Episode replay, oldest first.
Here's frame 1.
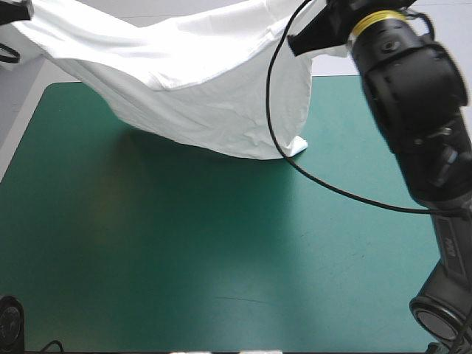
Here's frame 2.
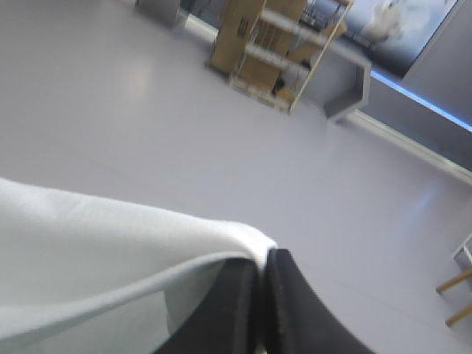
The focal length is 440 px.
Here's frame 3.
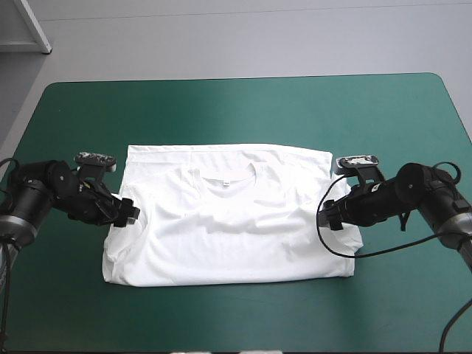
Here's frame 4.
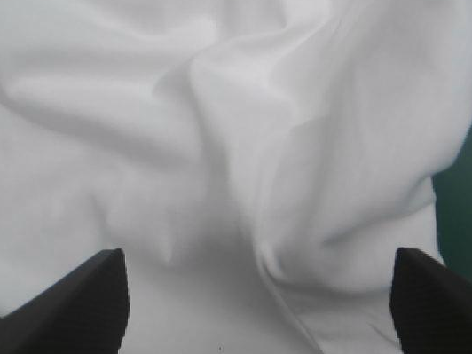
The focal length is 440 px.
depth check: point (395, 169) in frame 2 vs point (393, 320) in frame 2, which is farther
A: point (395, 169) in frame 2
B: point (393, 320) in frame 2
A: point (395, 169) in frame 2
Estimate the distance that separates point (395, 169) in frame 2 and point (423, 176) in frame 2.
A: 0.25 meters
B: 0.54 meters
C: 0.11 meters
B: 0.54 meters
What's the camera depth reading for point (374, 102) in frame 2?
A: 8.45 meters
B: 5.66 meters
B: 5.66 meters
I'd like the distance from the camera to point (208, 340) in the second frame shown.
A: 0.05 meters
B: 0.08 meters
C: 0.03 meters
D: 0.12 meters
B: 0.08 meters
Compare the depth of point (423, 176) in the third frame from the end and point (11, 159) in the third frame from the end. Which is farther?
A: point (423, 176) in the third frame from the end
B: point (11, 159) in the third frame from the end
A: point (423, 176) in the third frame from the end
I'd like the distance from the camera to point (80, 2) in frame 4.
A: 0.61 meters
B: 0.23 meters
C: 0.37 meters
B: 0.23 meters
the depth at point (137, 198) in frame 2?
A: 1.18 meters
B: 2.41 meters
B: 2.41 meters
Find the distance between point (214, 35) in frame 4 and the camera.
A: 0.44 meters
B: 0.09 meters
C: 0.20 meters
C: 0.20 meters
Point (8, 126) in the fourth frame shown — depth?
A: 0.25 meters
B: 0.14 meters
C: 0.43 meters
A: 0.25 meters
